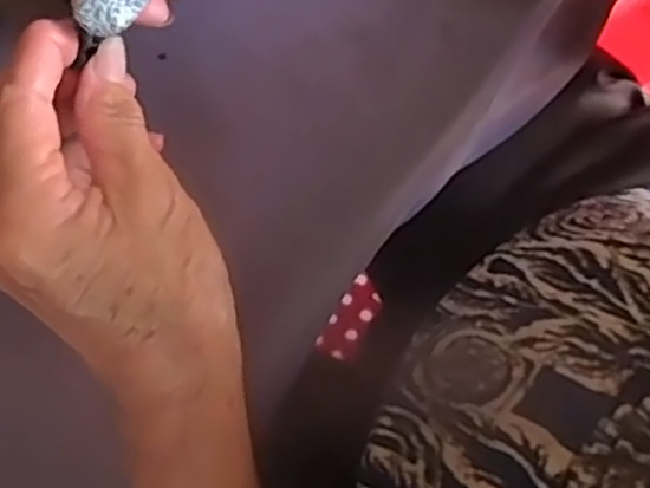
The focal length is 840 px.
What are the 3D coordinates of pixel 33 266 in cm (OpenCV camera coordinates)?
(-8.4, 0.7, 23.5)

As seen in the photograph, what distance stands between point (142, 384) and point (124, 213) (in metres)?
0.053

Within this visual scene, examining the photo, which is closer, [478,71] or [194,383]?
[194,383]

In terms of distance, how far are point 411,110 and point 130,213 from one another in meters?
0.142

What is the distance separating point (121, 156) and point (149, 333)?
55mm

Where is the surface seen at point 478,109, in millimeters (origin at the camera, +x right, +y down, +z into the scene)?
(62, -56, 351)

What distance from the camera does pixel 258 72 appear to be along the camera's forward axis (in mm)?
329

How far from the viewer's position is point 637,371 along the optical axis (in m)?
0.305

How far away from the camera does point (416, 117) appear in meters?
0.346

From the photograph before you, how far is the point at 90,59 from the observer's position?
0.265m

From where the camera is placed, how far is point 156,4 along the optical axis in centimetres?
27.2

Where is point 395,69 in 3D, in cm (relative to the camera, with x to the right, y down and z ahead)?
(2.8, -7.1, 34.0)

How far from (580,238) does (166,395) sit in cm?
19.5

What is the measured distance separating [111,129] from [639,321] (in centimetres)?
20.1

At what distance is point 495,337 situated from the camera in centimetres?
34.7

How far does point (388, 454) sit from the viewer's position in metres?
0.367

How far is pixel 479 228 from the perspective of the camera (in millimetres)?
445

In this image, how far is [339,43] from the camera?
334 millimetres

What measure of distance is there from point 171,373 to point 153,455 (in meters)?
0.028
